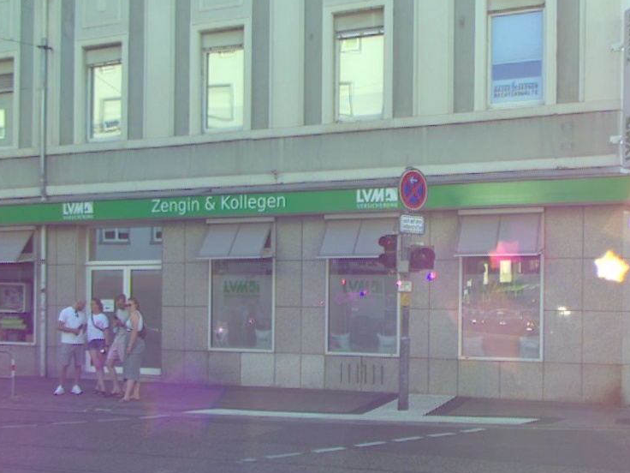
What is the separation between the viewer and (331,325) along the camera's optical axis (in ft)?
52.9

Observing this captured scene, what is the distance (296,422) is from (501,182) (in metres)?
5.65

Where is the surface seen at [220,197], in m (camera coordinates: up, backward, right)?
(0.72, -16.68, -1.86)

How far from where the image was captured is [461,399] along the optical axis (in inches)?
572

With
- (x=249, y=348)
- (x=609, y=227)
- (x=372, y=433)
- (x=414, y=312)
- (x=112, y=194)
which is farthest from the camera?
(x=112, y=194)

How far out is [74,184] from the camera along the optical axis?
18.5m

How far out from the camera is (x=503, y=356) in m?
15.0

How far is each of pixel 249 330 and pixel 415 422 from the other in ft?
17.8

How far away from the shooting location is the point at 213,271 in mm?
17136

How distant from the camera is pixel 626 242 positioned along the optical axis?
47.3ft

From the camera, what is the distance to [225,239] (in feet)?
54.5

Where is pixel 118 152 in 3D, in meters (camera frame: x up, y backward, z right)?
(1.72, -18.13, -4.20)

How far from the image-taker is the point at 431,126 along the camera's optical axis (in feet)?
51.7

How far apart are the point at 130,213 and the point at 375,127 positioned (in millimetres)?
5282

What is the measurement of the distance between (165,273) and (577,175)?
8204 millimetres

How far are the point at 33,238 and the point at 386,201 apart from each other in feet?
26.9

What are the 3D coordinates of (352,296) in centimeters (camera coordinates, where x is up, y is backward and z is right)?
(-110, -1603, 69)

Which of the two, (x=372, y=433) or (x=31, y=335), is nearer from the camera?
(x=372, y=433)

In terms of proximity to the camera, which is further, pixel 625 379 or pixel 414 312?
pixel 414 312

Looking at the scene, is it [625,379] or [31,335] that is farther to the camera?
[31,335]

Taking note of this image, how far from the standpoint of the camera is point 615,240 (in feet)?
47.5

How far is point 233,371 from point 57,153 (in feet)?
20.5

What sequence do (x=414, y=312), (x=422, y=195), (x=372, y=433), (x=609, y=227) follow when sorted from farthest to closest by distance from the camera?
(x=414, y=312), (x=609, y=227), (x=422, y=195), (x=372, y=433)
